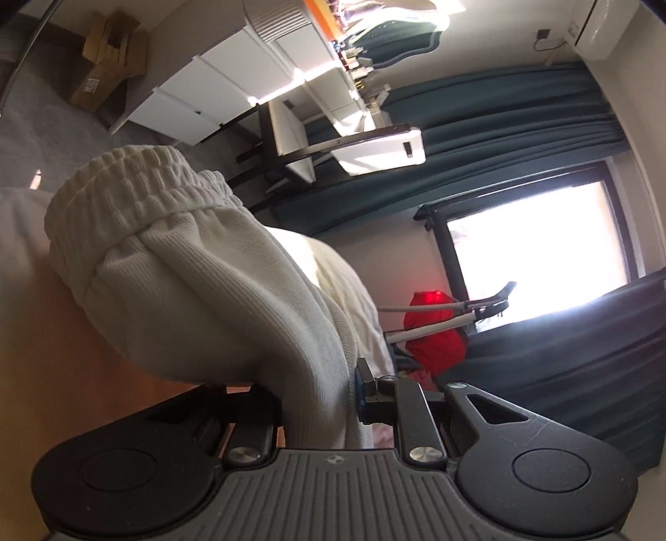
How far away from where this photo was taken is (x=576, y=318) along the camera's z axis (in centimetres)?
143.3

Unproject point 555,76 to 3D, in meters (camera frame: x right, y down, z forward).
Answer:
(1.467, -1.425, 1.302)

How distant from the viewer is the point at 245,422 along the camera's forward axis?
2.85 inches

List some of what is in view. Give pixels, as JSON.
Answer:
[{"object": "white sweatpants", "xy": [200, 291]}]

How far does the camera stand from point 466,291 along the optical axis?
1697mm

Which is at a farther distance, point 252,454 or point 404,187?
point 404,187

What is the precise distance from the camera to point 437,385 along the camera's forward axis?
1592 mm

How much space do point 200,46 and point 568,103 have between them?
210.6 centimetres

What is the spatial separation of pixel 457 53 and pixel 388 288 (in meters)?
1.506

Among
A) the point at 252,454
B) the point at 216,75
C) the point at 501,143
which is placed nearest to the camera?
the point at 252,454

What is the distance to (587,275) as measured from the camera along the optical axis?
59.47 inches

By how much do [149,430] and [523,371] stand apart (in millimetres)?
1931

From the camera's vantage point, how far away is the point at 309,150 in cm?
113.8

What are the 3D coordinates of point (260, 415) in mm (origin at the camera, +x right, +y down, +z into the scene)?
(-20, 34, 77)

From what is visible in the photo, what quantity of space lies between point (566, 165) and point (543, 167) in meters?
0.182

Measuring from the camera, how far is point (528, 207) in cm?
164.8

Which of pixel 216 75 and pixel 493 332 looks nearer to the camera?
pixel 216 75

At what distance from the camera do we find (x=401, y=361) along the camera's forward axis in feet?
5.205
